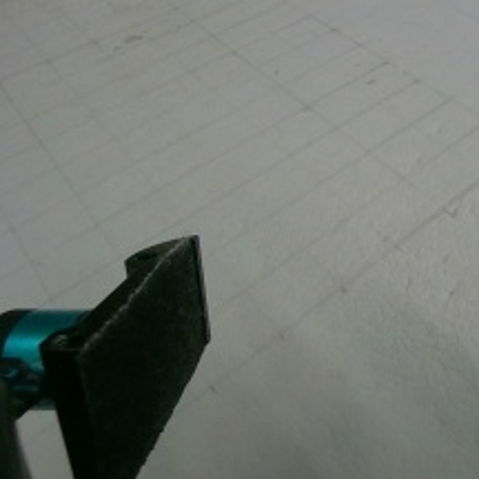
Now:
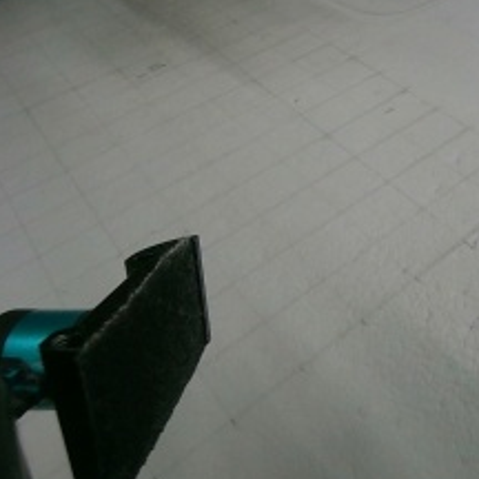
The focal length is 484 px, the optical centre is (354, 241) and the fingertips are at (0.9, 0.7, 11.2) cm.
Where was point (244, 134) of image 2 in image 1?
[224, 105]
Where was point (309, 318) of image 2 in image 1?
[288, 286]
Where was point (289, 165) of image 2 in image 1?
[269, 136]
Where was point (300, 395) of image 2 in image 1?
[279, 362]
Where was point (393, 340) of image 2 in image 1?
[373, 307]
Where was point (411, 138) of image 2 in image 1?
[392, 109]
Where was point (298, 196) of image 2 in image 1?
[278, 166]
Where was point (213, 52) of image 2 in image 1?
[192, 24]
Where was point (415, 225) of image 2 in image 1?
[396, 194]
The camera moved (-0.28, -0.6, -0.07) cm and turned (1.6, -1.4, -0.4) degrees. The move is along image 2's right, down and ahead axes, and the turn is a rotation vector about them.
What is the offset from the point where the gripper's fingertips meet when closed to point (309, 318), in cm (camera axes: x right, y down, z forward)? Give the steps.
Same point in image 1: (288, 286)
Lens distortion: small
Without the rotation = (288, 286) rotated by (-1.6, 1.4, 0.4) degrees = (299, 299)
Disparity in y = 299 - 318 = -19 px
Pixels from centre = 299 - 241 = 58 px
Depth = (focal length * move down - pixels from centre * move ahead) / disparity = (484 * (-0.6) - 58 * (-0.07)) / (-19) = (-290.4 - (-4.06)) / (-19) = -286.34 / (-19) = 15.1 cm
Right of the camera = (x - centre x) * depth / focal length = (309 - 354) * 15.1 / 484 = -1.4 cm
Down from the camera = (y - centre y) * depth / focal length = (318 - 241) * 15.1 / 484 = 2.4 cm
Offset = (right, down, depth) - fingertips = (-1.4, 2.4, 15.1) - (0.9, 0.7, 11.2) = (-2.3, 1.7, 3.9) cm
Between the fingers? no
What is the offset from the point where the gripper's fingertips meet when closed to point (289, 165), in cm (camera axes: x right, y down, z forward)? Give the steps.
Same point in image 1: (269, 136)
Lens distortion: small
Without the rotation = (269, 136) rotated by (-1.6, 1.4, 0.4) degrees = (282, 150)
Disparity in y = 150 - 165 = -15 px
Pixels from centre = 150 - 241 = -91 px
Depth = (focal length * move down - pixels from centre * move ahead) / disparity = (484 * (-0.6) - (-91) * (-0.07)) / (-15) = (-290.4 - 6.37) / (-15) = -296.77 / (-15) = 19.8 cm
Right of the camera = (x - centre x) * depth / focal length = (289 - 354) * 19.8 / 484 = -2.7 cm
Down from the camera = (y - centre y) * depth / focal length = (165 - 241) * 19.8 / 484 = -3.1 cm
Offset = (right, down, depth) - fingertips = (-2.7, -3.1, 19.8) - (0.9, 0.7, 11.2) = (-3.6, -3.8, 8.6) cm
Between the fingers? no
